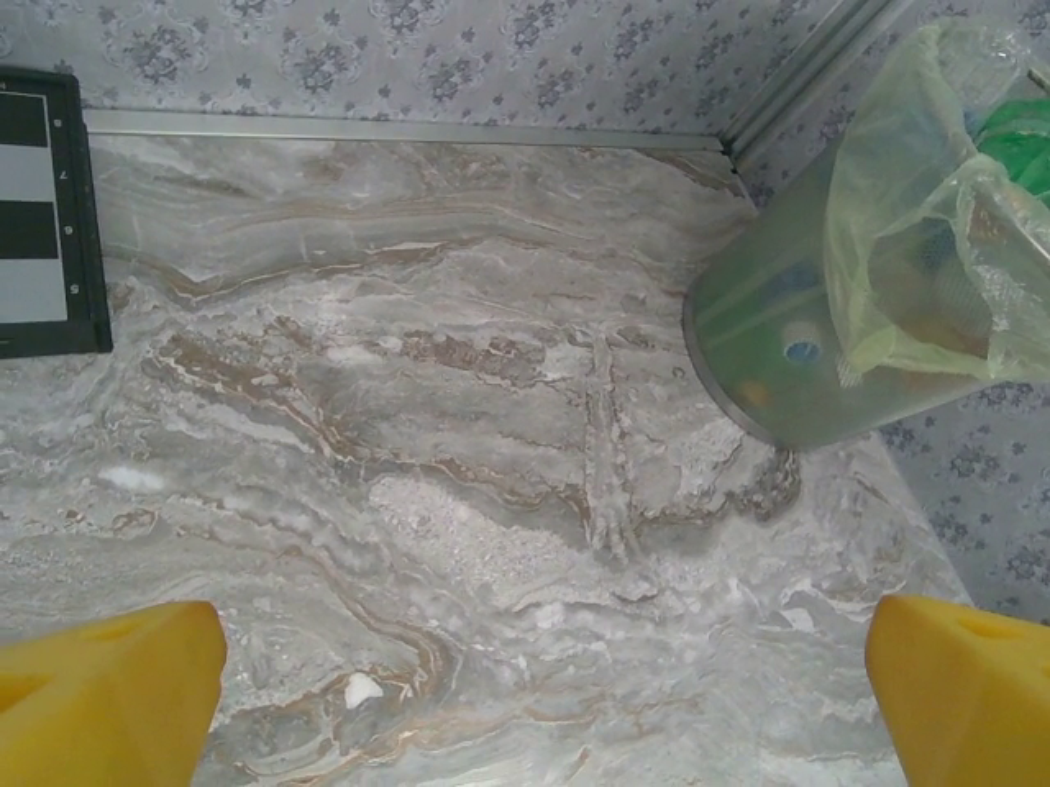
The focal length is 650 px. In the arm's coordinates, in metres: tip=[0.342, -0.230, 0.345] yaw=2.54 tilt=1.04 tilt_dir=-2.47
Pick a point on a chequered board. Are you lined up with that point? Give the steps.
Chequered board: pixel (33, 213)
Spot straight below the gripper: (281, 725)
Error right in the image ≈ -0.188 m
Error up in the image ≈ 0.255 m
Image right, in the arm's axes = (cos(yaw), sin(yaw)) = (cos(2.54), sin(2.54)) = (-0.824, 0.566)
Image up, in the arm's axes = (-sin(yaw), cos(yaw)) = (-0.566, -0.824)
Move = error right × image right + error up × image up = -0.188 × (-0.824, 0.566) + 0.255 × (-0.566, -0.824) = (0.011, -0.317) m
Target = tip + move = (0.342, -0.230) + (0.011, -0.317) = (0.353, -0.547) m
Length of the move = √(0.011² + (-0.317)²) = 0.317 m
Lined up (within 0.02 m)? 0.317 ≥ 0.02, so no
